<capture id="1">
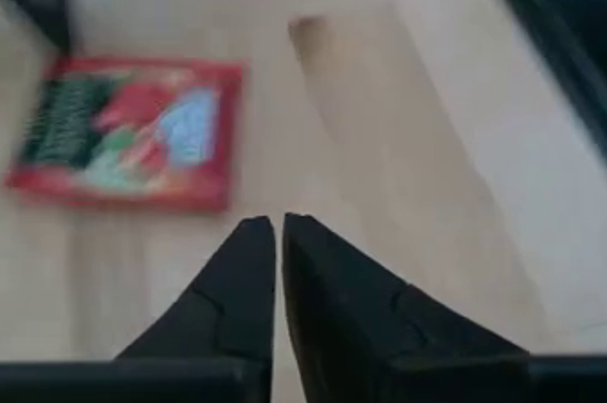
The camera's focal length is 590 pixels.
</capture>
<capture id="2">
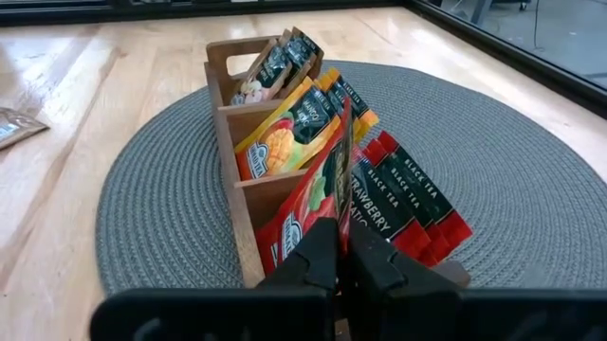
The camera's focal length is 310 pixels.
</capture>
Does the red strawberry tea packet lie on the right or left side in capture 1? Left.
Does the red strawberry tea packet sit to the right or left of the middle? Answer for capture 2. Right.
